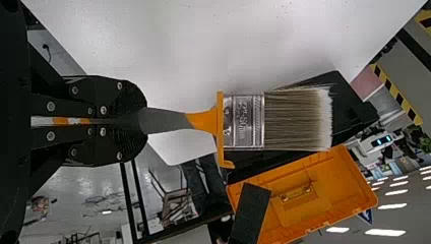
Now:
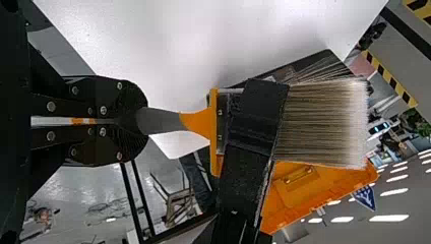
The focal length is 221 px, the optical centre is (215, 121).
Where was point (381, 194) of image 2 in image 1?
[379, 207]
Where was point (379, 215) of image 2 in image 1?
[375, 228]
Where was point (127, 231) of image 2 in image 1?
[122, 224]
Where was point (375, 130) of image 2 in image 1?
[378, 143]
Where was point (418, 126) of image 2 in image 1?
[421, 141]
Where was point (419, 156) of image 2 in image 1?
[420, 171]
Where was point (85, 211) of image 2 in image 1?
[82, 203]
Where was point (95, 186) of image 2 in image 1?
[93, 178]
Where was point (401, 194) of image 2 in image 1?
[399, 209]
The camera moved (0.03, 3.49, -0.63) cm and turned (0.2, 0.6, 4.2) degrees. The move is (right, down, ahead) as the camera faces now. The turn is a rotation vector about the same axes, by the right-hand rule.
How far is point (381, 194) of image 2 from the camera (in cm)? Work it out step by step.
Same point in image 1: (379, 207)
Lens distortion: small
With the camera's turn undone = (379, 207) rotated by (-0.2, -0.6, -4.2) degrees = (381, 195)
Shift in y = 195 - 194 = 1 px, too small to triangulate
Depth ~ 639.3 cm
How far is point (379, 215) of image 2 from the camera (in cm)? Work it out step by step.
Same point in image 1: (375, 228)
Lens distortion: small
With the camera's turn undone = (375, 228) rotated by (-0.2, -0.6, -4.2) degrees = (379, 216)
Shift in y = 216 - 215 = 1 px, too small to triangulate
Depth ~ 596.3 cm
